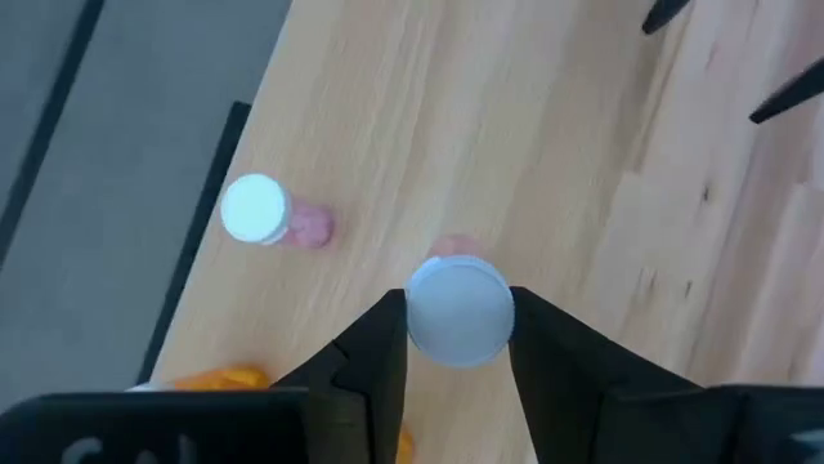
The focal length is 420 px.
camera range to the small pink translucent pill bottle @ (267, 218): 0.155 m
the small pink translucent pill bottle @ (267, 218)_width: 0.022 m
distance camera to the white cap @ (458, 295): 0.097 m
